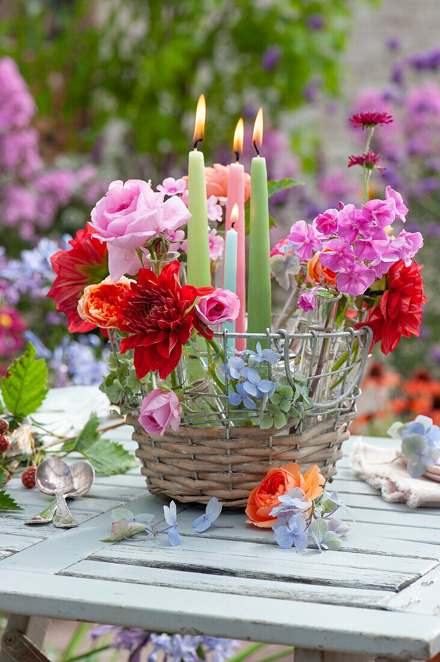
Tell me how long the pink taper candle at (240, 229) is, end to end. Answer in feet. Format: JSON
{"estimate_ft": 0.8}

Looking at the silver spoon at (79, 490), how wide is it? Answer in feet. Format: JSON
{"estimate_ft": 0.1}

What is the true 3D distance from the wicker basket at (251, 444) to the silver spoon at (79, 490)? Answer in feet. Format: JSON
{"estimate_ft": 0.8}

